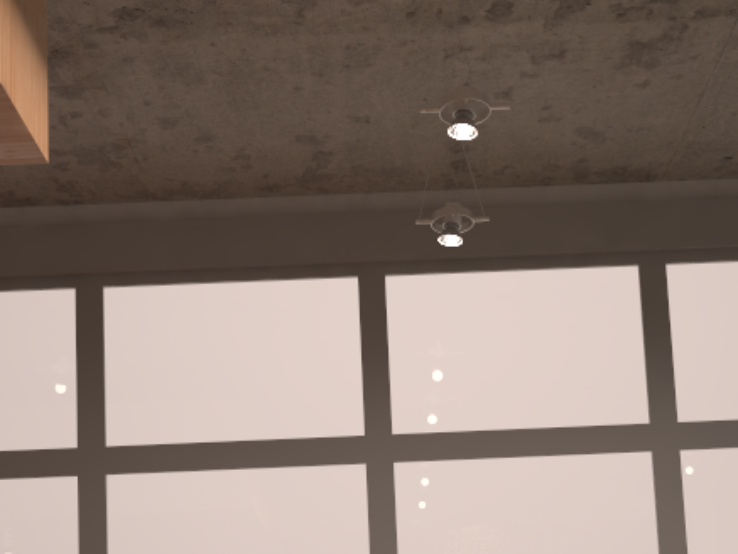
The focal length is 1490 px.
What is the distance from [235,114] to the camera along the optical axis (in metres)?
4.88

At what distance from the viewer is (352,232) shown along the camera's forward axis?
5.48 meters

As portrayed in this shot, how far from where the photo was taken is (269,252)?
17.9 feet

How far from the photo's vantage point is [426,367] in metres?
5.37

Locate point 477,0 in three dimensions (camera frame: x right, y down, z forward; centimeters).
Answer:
(30, -74, 424)

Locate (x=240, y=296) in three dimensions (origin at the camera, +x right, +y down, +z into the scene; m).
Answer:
(-0.46, 0.07, 5.46)

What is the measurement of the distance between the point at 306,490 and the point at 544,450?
0.86 m

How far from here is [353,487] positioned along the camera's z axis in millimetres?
5233

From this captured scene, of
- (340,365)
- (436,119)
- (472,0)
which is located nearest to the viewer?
(472,0)

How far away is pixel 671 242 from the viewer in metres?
5.45

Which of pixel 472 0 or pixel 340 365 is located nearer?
pixel 472 0

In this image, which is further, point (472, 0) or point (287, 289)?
point (287, 289)

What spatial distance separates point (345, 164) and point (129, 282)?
0.90 meters

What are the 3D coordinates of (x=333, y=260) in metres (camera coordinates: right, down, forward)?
(-0.13, -0.05, 5.44)

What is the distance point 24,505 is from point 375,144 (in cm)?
176

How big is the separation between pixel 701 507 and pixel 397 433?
1.11 m

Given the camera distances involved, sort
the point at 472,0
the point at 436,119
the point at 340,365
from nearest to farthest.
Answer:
the point at 472,0 < the point at 436,119 < the point at 340,365

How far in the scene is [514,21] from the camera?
4.36m

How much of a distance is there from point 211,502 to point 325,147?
4.22 feet

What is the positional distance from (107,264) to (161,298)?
22 centimetres

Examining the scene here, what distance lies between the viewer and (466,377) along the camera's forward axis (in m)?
5.35

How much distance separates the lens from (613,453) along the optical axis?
207 inches
